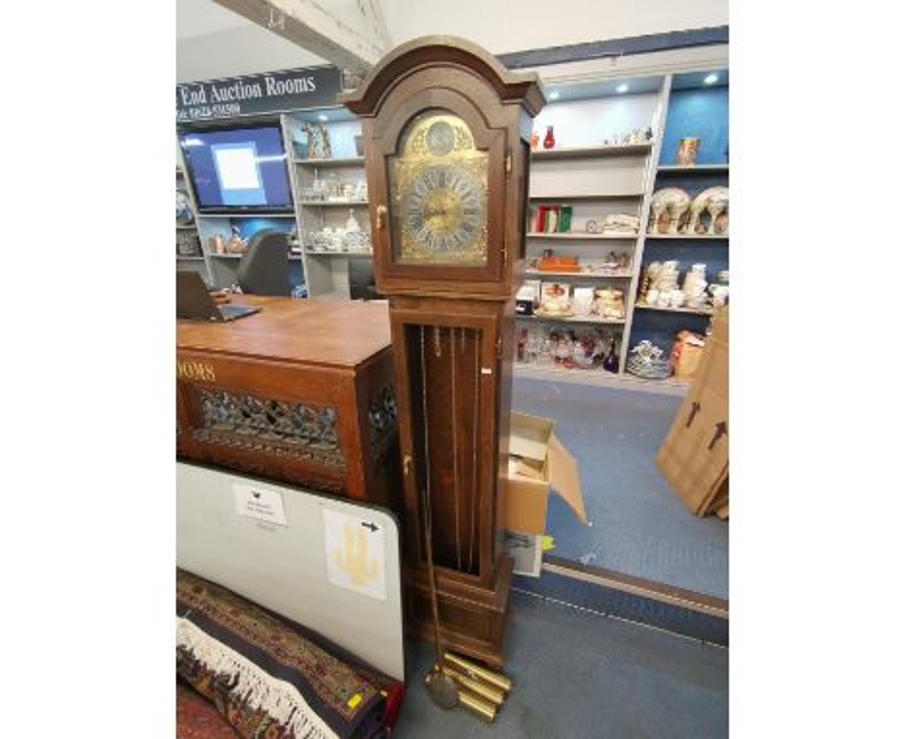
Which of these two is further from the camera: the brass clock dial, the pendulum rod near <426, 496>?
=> the pendulum rod
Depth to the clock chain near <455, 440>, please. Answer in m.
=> about 1.30 m
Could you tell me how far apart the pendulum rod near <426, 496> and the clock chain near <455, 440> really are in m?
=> about 0.21 m
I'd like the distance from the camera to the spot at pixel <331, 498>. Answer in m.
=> about 1.28 m
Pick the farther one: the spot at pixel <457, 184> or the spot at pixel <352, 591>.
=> the spot at pixel <352, 591>
